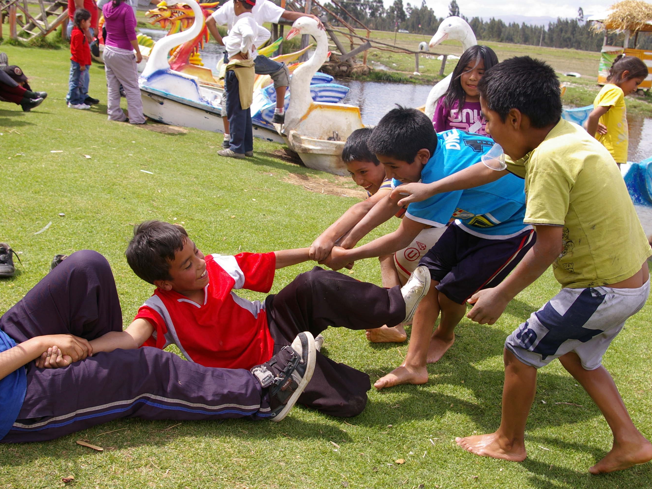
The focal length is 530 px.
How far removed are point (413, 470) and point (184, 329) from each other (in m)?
1.12

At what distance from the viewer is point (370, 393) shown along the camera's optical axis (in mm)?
2591

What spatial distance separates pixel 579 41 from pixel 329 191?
55.7 m

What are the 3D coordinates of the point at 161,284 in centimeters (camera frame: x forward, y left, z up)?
(233, 73, -18)

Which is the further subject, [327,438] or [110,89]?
[110,89]

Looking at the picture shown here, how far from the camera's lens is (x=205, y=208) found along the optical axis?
4.78m

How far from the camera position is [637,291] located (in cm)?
194

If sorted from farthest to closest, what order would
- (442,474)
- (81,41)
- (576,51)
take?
(576,51)
(81,41)
(442,474)

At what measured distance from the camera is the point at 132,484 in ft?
5.77

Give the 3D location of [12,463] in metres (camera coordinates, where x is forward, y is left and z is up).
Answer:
(1.78, 1.08, -0.75)

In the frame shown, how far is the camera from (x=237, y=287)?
2562 mm

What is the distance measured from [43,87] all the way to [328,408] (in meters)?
9.79

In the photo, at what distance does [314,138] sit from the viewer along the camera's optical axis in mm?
8061

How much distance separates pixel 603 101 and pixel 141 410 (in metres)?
4.93

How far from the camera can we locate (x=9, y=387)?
1.84 m

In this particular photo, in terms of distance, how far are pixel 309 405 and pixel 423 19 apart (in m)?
76.0

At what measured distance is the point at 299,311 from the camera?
2543 mm

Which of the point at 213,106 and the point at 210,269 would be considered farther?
the point at 213,106

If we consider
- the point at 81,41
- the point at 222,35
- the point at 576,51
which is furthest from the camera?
the point at 576,51

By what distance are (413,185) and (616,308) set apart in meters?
0.96

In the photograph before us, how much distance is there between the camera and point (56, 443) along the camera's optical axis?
190cm

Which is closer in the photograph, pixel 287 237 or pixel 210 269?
pixel 210 269

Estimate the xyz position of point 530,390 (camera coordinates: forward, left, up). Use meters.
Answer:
(2.12, -0.82, -0.58)
